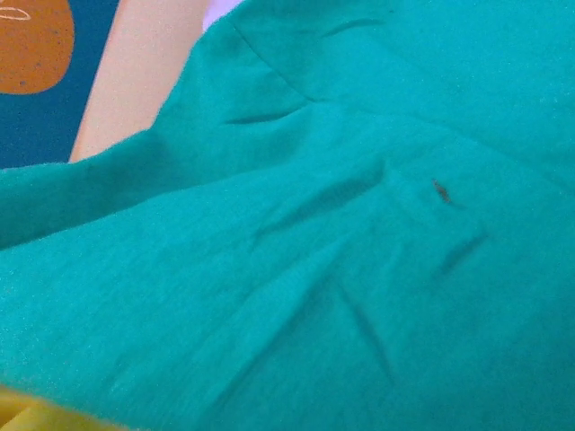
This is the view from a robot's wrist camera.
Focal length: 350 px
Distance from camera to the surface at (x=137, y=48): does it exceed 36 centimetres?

yes

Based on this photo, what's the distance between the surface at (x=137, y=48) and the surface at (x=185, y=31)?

6.7 centimetres

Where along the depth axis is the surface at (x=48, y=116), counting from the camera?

43.7 centimetres

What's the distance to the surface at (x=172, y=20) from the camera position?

46.3 centimetres

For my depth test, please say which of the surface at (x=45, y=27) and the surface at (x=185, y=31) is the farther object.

the surface at (x=185, y=31)

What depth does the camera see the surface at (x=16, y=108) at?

42.1 centimetres

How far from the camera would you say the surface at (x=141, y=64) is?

46.4 centimetres

